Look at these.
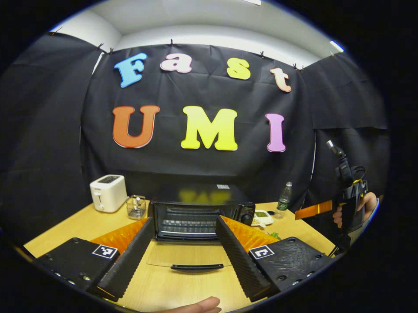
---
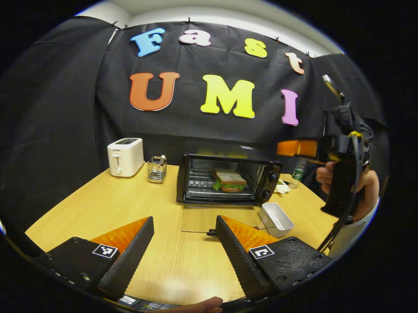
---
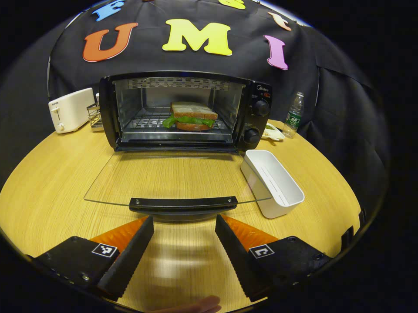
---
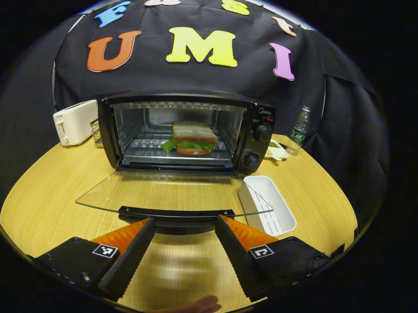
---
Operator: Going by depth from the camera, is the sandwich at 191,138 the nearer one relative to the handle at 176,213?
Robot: No
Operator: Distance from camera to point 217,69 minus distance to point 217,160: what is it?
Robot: How much farther point 217,69 is than point 217,160 from the camera: 0.226 metres.
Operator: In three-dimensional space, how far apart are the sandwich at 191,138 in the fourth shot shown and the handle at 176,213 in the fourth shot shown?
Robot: The handle at 176,213 in the fourth shot shown lies at a distance from the sandwich at 191,138 in the fourth shot shown of about 0.184 metres.
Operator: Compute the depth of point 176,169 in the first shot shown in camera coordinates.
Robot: Judging by eye, point 176,169 in the first shot shown is 0.767 metres from the camera.
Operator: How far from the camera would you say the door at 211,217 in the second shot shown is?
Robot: The door at 211,217 in the second shot shown lies at roughly 0.384 metres from the camera.
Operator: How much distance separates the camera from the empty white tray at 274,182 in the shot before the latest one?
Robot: From the lens, the empty white tray at 274,182 in the shot before the latest one is about 0.250 metres away.
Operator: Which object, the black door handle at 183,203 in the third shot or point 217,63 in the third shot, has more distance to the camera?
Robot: Depth comparison of the black door handle at 183,203 in the third shot and point 217,63 in the third shot: the farther is point 217,63 in the third shot.
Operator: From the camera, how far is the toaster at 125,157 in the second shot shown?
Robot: Seen from the camera, the toaster at 125,157 in the second shot shown lies at a depth of 0.489 metres.
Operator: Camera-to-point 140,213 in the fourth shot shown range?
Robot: The camera is separated from point 140,213 in the fourth shot shown by 0.131 metres.
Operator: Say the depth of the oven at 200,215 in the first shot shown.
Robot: The oven at 200,215 in the first shot shown appears at a camera distance of 0.538 metres.
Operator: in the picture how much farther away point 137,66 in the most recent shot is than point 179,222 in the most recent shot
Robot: The additional distance from the camera to point 137,66 in the most recent shot, beyond point 179,222 in the most recent shot, is 0.306 metres.
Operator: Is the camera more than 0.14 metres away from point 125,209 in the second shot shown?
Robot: Yes
